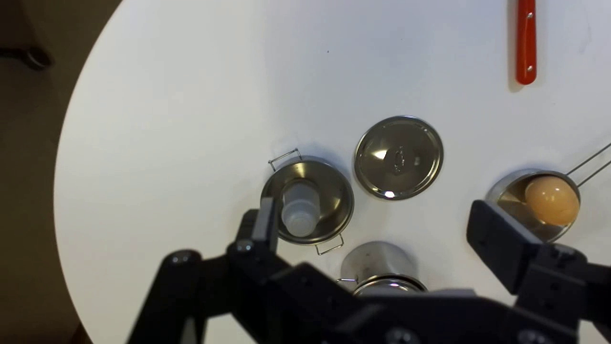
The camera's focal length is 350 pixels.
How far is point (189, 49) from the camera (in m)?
0.354
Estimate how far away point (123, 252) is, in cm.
43.2
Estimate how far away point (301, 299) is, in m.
0.086
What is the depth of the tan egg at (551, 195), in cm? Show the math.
Actual span: about 5.3 cm
Edges: (550, 225), (553, 176)
Span in the image = sqrt((553 - 550)^2 + (225 - 176)^2) = 49 px
Depth = focal length * actual span / span in the image = 350 * 5.3 / 49 = 37.9 cm
